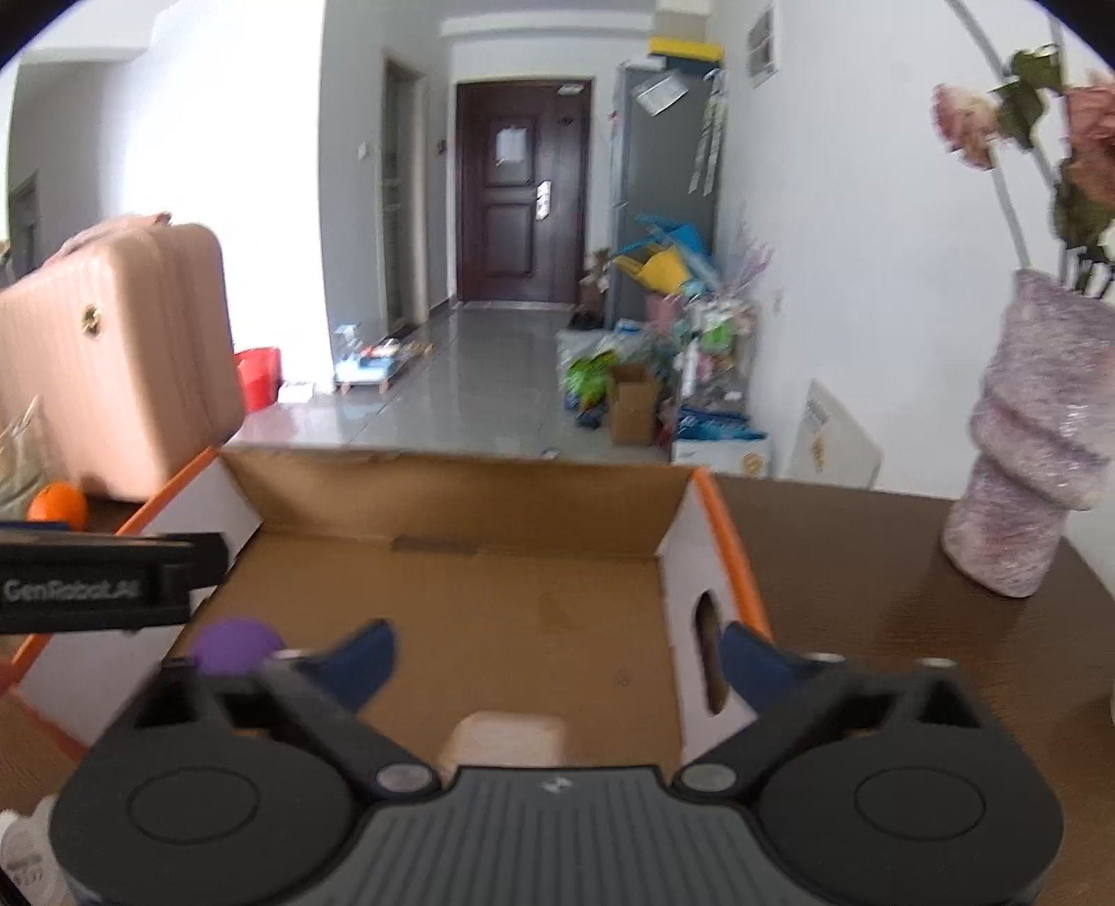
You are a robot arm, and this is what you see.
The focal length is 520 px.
If the hand sits mid-frame, which side of it, right or left, has less room to spare because of the purple vase?
1) right
2) left
Answer: 1) right
With pixel x increasing to the right, is the purple vase's x-coordinate minus the image centre's x negative or positive?
1) negative
2) positive
Answer: 2) positive
